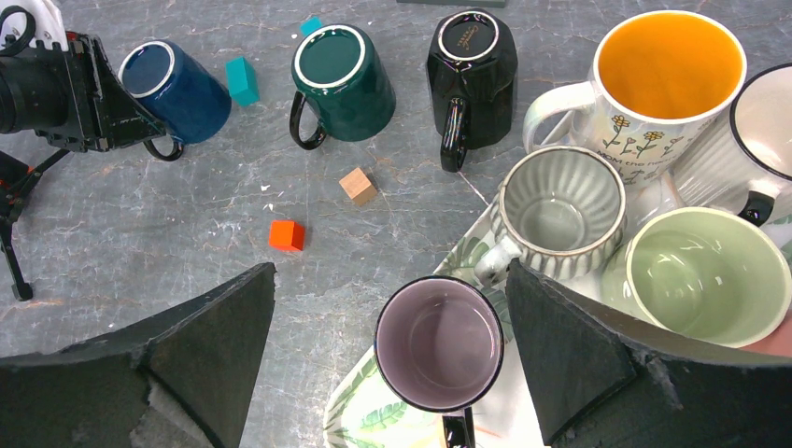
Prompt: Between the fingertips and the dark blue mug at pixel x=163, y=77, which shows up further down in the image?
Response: The fingertips.

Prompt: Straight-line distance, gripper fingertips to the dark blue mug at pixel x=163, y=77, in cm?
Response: Roughly 38.8 centimetres.

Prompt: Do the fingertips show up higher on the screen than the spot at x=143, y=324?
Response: Yes.

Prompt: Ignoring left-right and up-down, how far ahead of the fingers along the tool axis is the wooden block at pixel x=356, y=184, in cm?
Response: Roughly 19.9 centimetres.

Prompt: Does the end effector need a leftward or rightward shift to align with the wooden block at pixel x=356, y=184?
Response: Left.

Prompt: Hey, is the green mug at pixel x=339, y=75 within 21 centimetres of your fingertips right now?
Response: No.

